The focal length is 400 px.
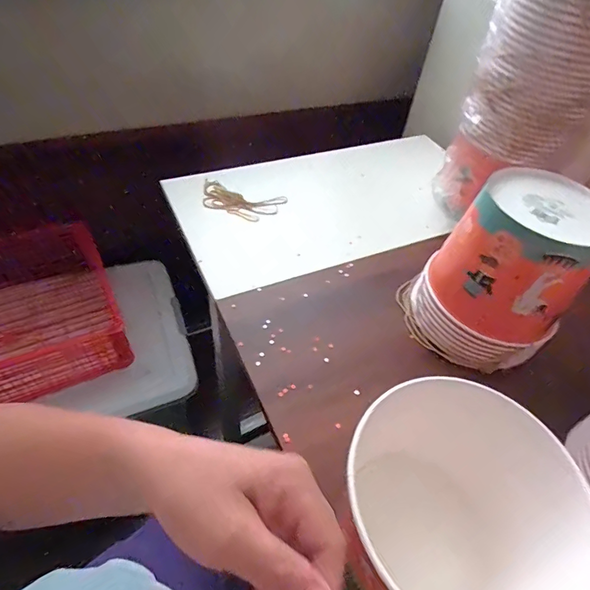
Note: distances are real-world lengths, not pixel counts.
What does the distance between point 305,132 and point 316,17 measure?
0.266 meters

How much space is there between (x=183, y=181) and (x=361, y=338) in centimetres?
41.2

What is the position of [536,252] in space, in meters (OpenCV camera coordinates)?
(0.228, -0.040, 0.376)

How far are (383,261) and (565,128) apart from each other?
29.0cm

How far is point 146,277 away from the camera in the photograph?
3.527 feet

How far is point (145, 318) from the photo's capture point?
3.774ft

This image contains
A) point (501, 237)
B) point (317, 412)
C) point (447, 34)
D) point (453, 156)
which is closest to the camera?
point (501, 237)

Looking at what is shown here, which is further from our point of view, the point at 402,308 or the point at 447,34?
the point at 447,34

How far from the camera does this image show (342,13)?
83.4 centimetres

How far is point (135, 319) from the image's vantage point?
1147mm

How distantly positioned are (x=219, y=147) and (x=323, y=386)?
707mm

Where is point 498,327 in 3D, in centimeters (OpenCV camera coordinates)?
(22.0, 3.5, 43.1)

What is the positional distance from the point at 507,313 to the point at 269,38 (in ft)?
2.299

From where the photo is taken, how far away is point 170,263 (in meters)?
1.072

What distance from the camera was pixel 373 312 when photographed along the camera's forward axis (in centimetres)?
52.3

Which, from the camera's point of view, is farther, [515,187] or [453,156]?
[453,156]

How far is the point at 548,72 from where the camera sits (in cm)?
48.7

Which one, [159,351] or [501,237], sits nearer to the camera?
[501,237]

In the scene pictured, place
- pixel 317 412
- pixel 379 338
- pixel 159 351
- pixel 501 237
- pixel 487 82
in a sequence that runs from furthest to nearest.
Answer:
pixel 159 351 → pixel 487 82 → pixel 379 338 → pixel 317 412 → pixel 501 237

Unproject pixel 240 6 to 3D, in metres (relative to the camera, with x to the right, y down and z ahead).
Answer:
(-0.093, -0.489, 0.675)

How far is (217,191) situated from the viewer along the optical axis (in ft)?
2.180

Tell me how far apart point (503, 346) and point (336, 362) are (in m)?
0.187

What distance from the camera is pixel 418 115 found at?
3.425 feet
